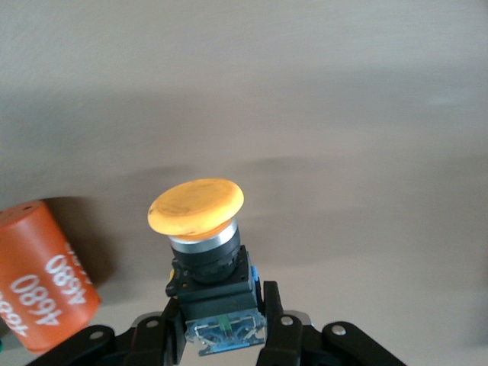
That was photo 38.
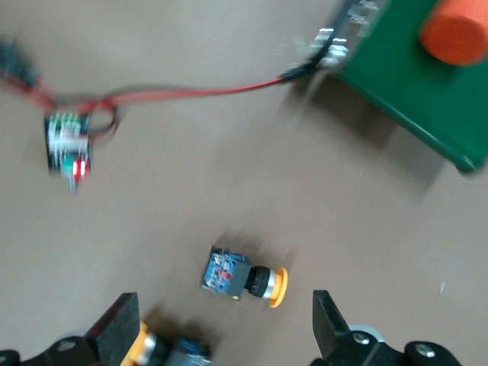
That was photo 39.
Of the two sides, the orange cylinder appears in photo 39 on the right.
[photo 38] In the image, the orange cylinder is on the left.
